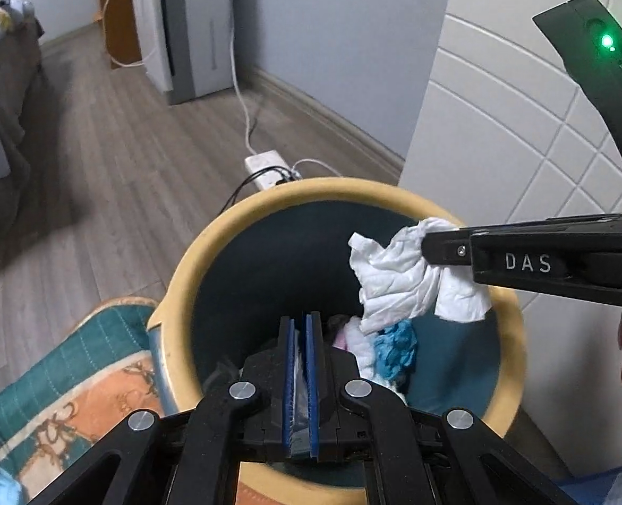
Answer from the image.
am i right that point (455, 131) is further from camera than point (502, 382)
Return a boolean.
True
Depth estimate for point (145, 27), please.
About 76.4 cm
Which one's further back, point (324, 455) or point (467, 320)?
Point (467, 320)
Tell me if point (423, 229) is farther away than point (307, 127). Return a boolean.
False
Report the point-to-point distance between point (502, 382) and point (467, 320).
About 7.3 cm
